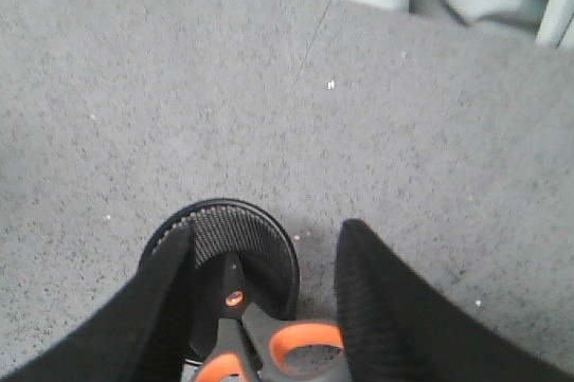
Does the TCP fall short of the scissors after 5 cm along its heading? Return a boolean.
true
